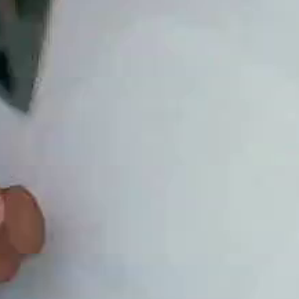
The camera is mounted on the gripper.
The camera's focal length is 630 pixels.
Could you tell me how far apart the surface at x=63, y=211 and the surface at x=62, y=255 really are? Use inches. Answer in JSON. -> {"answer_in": 0.6}
what is distance of the surface at x=53, y=218 to the camera
Use inches. Answer in JSON. -> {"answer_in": 9.2}
In this picture, how far from the camera is the surface at x=95, y=221? Use inches. Answer in JSON. -> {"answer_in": 9.3}
distance camera the surface at x=219, y=261
Use inches. Answer in JSON. -> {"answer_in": 9.4}
